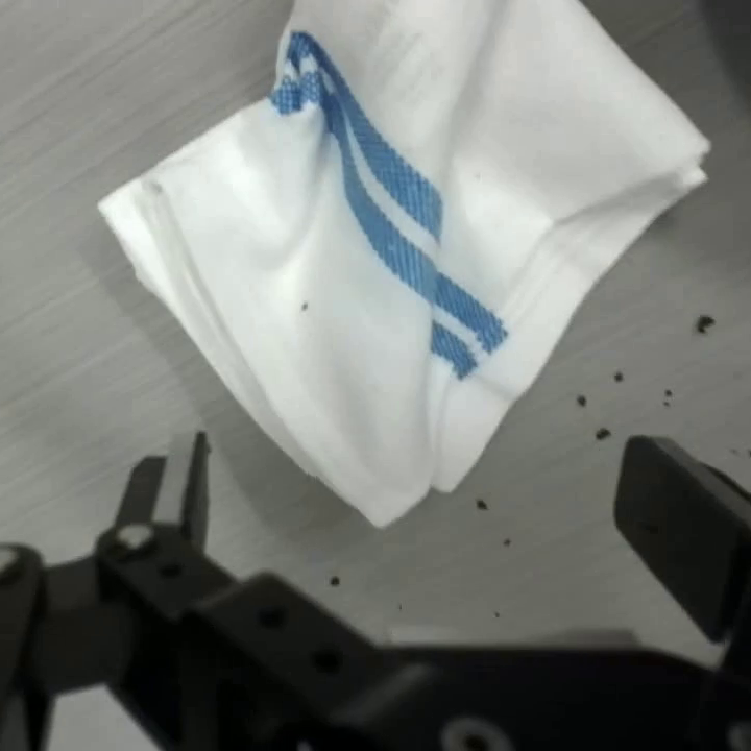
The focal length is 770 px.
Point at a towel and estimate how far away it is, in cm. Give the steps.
Position in the image: (374, 238)
Endpoints: (276, 76), (553, 346)
Span in the image = sqrt((553 - 276)^2 + (346 - 76)^2) = 387 px
Physical span: about 12.7 cm
Depth = focal length * physical span / span in the image = 770 * 12.7 / 387 = 25.3 cm
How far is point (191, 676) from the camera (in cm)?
9.7
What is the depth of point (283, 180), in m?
0.24
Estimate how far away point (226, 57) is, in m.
0.23
